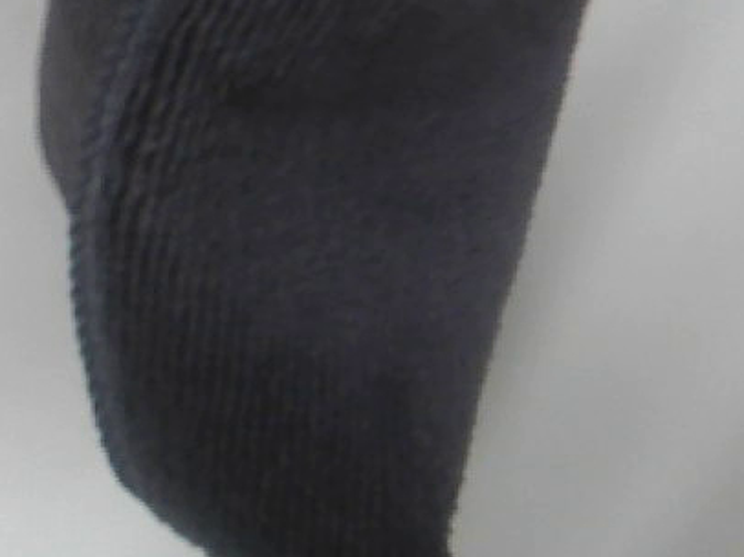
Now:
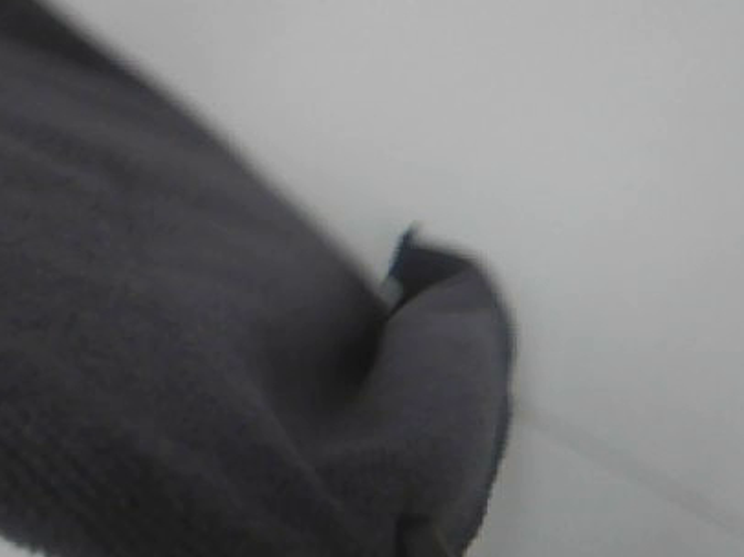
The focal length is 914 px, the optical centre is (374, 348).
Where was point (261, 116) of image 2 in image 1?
out of view
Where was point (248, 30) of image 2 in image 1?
out of view
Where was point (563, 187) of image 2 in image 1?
out of view
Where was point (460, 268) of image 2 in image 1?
out of view
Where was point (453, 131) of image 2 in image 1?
out of view
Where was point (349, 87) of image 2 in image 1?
out of view
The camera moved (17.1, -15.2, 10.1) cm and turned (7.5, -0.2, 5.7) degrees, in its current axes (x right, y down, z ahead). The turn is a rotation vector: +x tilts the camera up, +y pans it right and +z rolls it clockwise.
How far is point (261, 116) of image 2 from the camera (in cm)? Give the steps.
Match in image 1: out of view, so can't triangulate
Depth by eye ≈ 41.5 cm
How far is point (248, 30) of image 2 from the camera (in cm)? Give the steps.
Match in image 1: out of view, so can't triangulate
Depth by eye ≈ 43.3 cm
